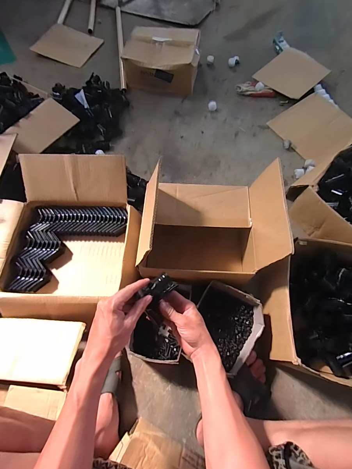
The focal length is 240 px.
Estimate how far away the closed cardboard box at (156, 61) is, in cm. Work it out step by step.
Opposite edges: (121, 58), (199, 58)
Real span ≈ 37.0 cm
Apparent span = 199 - 121 = 78 px
Depth = focal length · real span / apparent span = 240 · 37.0 / 78 = 113.8 cm
